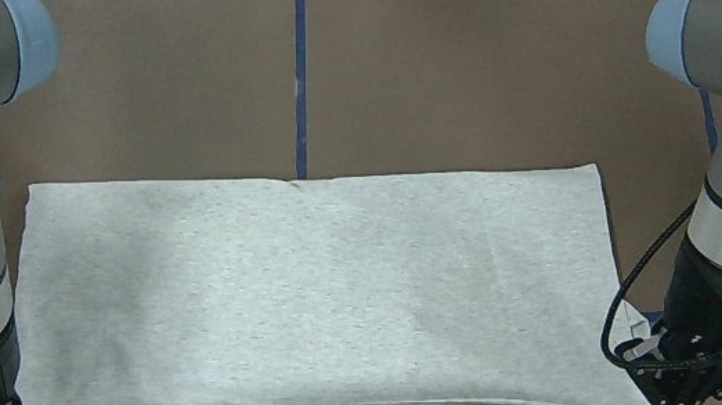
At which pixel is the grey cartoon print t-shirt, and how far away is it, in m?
(234, 384), 0.804 m
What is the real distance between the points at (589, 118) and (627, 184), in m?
0.076
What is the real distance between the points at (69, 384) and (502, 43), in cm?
52.6
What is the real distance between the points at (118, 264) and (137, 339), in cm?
7.1
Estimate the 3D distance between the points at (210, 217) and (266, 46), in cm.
20.1
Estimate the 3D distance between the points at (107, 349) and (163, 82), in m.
0.275
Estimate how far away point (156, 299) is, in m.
0.829
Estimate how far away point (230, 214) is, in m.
0.859
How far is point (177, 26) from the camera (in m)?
0.962
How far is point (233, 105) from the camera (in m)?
0.922
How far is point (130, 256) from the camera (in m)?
0.841
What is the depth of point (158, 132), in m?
0.909
